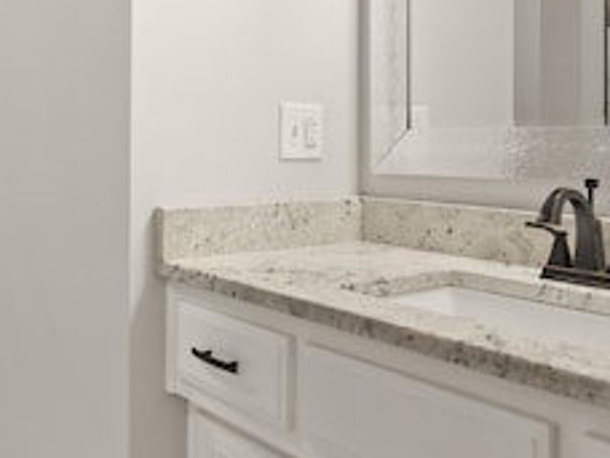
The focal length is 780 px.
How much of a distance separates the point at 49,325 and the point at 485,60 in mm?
1182

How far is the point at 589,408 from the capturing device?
907 mm

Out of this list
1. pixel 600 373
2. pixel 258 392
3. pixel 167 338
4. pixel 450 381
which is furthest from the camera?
pixel 167 338

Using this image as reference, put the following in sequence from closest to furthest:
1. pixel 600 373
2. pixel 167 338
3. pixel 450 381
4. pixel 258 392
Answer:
pixel 600 373 → pixel 450 381 → pixel 258 392 → pixel 167 338

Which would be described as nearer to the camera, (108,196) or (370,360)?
(370,360)

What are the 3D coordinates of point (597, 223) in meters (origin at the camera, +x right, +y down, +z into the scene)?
(0.50, -0.02, 1.43)

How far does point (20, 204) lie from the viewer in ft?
6.50

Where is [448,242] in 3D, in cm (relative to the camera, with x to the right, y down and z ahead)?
(30, 2, 173)

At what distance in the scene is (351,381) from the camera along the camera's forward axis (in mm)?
1180

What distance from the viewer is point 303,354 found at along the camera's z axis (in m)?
1.27

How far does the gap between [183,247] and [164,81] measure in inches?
13.2

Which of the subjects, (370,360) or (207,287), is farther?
(207,287)

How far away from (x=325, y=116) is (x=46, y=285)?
788 millimetres

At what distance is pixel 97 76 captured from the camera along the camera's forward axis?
5.19ft

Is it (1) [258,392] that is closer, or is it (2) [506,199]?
(1) [258,392]

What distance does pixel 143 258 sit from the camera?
154 centimetres

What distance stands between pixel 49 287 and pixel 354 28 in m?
0.97

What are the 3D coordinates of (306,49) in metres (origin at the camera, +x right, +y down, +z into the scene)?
(0.00, -0.42, 1.78)

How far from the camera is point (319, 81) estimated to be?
1.82 meters

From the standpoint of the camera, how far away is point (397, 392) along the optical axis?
43.7 inches

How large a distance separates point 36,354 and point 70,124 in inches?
24.4

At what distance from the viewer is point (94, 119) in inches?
63.2

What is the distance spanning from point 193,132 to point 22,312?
77 cm
